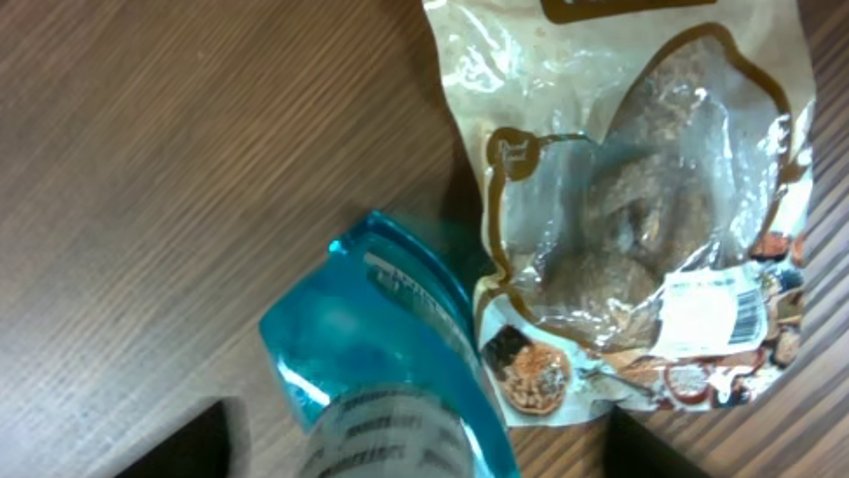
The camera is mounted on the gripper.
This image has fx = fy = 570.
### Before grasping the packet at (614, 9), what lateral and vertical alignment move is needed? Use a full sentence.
Lining the jaws up with the packet at (614, 9) requires a translation of 74 millimetres to the right and 55 millimetres up.

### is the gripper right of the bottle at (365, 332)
yes

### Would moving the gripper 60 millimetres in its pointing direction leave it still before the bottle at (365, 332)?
no

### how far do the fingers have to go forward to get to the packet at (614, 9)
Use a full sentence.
The along-axis distance from the fingertips to the packet at (614, 9) works out to 156 millimetres.

